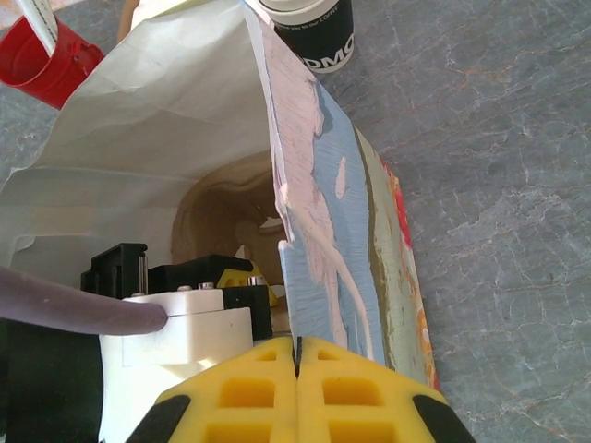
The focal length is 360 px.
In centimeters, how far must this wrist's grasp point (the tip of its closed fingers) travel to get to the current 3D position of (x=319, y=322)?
1.1

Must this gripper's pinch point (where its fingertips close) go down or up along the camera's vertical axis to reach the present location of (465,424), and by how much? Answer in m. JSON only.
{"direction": "down", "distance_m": 0.137}

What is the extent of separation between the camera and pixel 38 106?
54.6 cm

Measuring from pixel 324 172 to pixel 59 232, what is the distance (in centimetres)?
16.0

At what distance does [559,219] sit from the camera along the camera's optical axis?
1.009 ft

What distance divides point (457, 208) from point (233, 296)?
0.937 ft

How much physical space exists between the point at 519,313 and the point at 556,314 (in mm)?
27

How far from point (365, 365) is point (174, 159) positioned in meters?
0.18

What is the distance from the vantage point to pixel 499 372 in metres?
0.30

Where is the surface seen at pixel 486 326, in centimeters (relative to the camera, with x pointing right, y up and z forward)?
(16.1, -9.3, 30.8)

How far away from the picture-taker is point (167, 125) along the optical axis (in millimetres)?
188

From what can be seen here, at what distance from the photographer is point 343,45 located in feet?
1.21

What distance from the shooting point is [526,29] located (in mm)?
347

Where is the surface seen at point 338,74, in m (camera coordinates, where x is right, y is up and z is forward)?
(0.044, 0.160, 0.400)

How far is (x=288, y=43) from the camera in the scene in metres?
0.36

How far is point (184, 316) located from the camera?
9.1cm

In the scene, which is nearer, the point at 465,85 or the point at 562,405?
the point at 562,405

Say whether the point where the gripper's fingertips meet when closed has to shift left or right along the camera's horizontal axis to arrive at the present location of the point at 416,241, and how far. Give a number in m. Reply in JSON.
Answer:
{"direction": "right", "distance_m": 0.110}

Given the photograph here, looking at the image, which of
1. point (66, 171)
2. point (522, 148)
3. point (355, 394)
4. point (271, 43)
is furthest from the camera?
point (522, 148)

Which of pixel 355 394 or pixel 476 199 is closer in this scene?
pixel 355 394

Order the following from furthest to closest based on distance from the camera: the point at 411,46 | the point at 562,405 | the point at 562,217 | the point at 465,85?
the point at 411,46
the point at 465,85
the point at 562,217
the point at 562,405

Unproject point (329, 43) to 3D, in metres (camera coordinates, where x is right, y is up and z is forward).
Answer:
(0.029, 0.172, 0.354)

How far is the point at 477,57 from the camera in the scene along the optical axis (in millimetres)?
356

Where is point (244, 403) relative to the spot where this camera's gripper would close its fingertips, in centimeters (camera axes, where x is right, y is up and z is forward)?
(-1.1, -0.2, -2.1)

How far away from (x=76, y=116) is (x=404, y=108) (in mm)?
300

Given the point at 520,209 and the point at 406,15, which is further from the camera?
the point at 406,15

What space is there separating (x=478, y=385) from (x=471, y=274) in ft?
0.30
